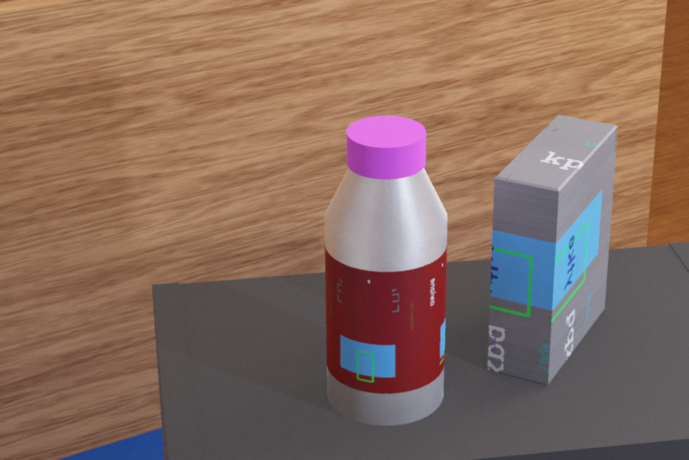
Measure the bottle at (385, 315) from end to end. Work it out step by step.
Real span ~ 12.3 cm
Endpoints: (385, 116), (385, 425)
Span in pixels = 425 - 116 = 309 px
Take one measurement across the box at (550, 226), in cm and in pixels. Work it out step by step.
Real span ~ 11.4 cm
Endpoints: (539, 382), (558, 115)
Span in pixels = sqrt((558 - 539)**2 + (382 - 115)**2) = 268 px
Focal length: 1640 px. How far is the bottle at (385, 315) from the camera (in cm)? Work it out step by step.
Distance from the camera = focal length * real span / span in pixels = 1640 * 12.3 / 309 = 65.3 cm
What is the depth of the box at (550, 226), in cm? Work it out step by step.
Distance from the camera = focal length * real span / span in pixels = 1640 * 11.4 / 268 = 69.8 cm
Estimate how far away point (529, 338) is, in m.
0.670
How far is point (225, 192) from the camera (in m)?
1.101
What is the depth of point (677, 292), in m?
0.745
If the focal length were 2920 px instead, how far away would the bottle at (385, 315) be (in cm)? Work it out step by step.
Distance from the camera = focal length * real span / span in pixels = 2920 * 12.3 / 309 = 116.2 cm
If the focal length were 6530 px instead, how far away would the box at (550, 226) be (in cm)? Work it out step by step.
Distance from the camera = focal length * real span / span in pixels = 6530 * 11.4 / 268 = 277.8 cm
